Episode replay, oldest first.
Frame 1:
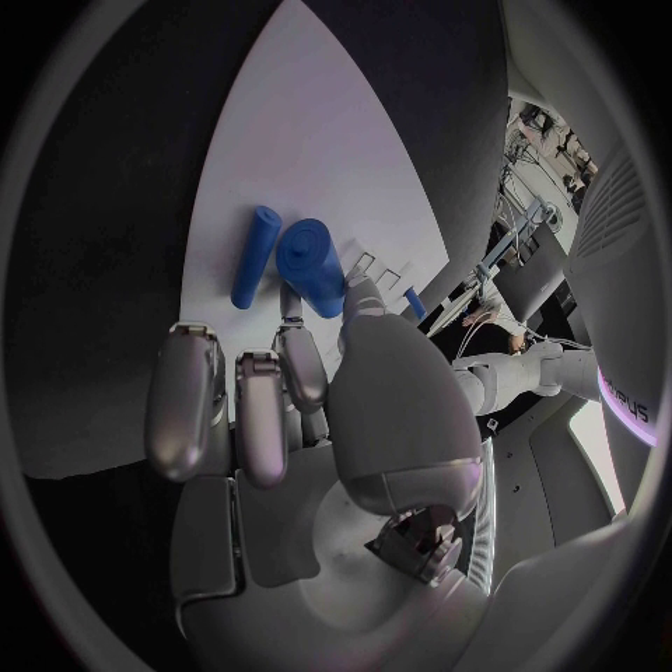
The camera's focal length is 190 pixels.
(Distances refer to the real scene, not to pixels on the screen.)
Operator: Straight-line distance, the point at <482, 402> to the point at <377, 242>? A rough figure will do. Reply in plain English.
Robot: The segment joining the point at <482, 402> and the point at <377, 242> has a length of 37 cm.
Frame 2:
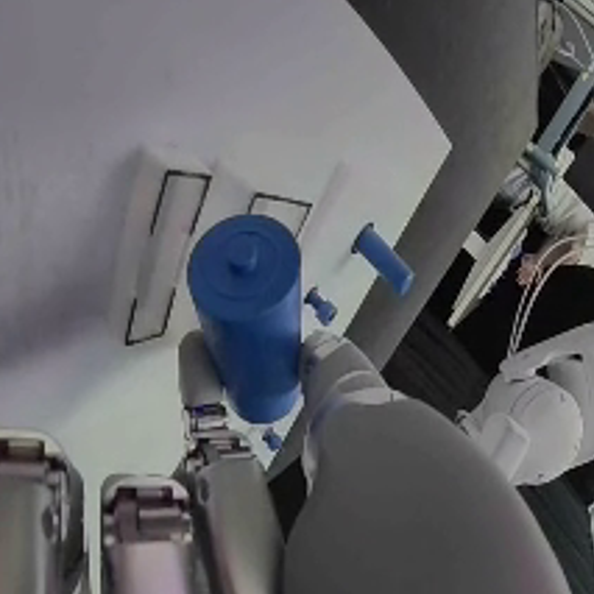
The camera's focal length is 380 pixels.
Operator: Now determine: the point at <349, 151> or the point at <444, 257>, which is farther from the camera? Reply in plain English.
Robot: Depth comparison of the point at <349, 151> and the point at <444, 257>: the farther is the point at <444, 257>.
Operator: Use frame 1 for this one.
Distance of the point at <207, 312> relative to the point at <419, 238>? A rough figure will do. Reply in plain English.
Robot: Measured point to point, the point at <419, 238> and the point at <207, 312> are 22 cm apart.
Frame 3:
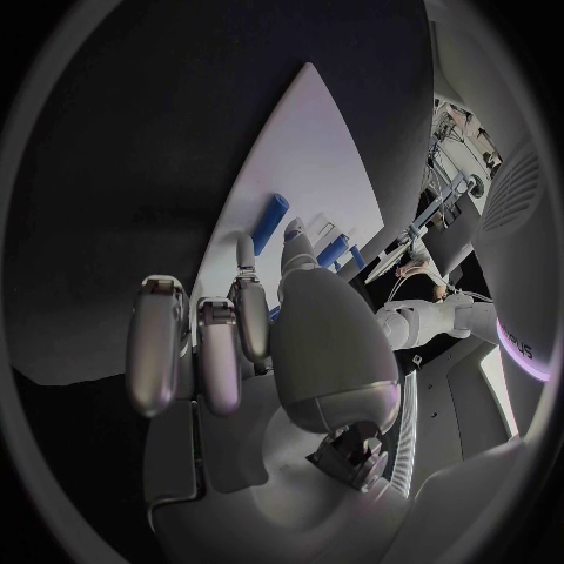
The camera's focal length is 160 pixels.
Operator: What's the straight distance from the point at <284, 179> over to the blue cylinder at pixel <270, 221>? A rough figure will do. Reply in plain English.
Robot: The blue cylinder at pixel <270, 221> lies at a distance from the point at <284, 179> of about 3 cm.
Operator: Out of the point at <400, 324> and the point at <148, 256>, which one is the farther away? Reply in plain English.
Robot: Checking the point at <400, 324> against the point at <148, 256>, the farther from the camera turns out to be the point at <400, 324>.
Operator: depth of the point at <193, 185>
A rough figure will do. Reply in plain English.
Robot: The photo places the point at <193, 185> at a depth of 9 cm.
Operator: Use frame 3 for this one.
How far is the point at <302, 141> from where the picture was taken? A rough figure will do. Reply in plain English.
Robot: The point at <302, 141> appears at a camera distance of 9 cm.
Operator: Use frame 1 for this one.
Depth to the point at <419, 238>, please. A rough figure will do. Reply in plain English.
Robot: In camera coordinates, the point at <419, 238> has a depth of 19 cm.
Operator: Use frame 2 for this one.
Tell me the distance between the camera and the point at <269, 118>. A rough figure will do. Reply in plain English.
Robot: The camera is separated from the point at <269, 118> by 14 cm.
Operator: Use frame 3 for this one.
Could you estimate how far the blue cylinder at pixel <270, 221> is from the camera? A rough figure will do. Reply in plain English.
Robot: The estimated depth of the blue cylinder at pixel <270, 221> from the camera is 12 cm.
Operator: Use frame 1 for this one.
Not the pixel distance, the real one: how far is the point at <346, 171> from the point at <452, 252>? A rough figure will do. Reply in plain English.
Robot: The distance from the point at <346, 171> to the point at <452, 252> is 32 cm.
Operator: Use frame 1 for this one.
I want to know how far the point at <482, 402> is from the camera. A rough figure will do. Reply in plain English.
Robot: The camera's distance to the point at <482, 402> comes out to 31 cm.
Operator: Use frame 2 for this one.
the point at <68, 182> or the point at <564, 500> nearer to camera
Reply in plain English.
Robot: Between the point at <564, 500> and the point at <68, 182>, the nearer to the camera turns out to be the point at <68, 182>.
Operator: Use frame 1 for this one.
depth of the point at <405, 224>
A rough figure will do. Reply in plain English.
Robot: The scene depth at the point at <405, 224> is 16 cm.
